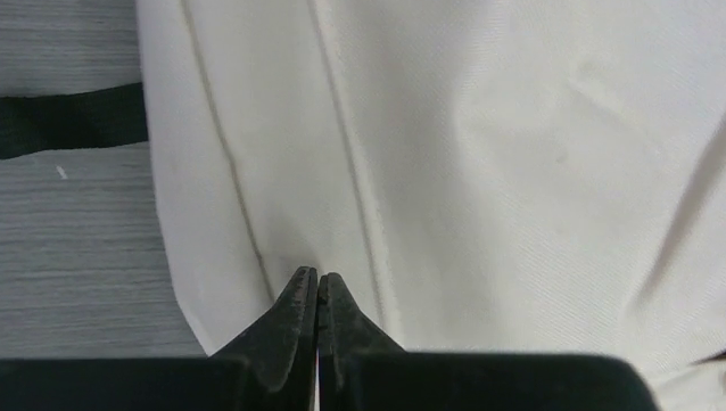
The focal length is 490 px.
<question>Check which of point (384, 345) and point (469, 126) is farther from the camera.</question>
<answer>Point (469, 126).</answer>
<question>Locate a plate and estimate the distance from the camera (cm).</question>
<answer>Plate not found.</answer>
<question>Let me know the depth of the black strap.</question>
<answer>20.2 cm.</answer>
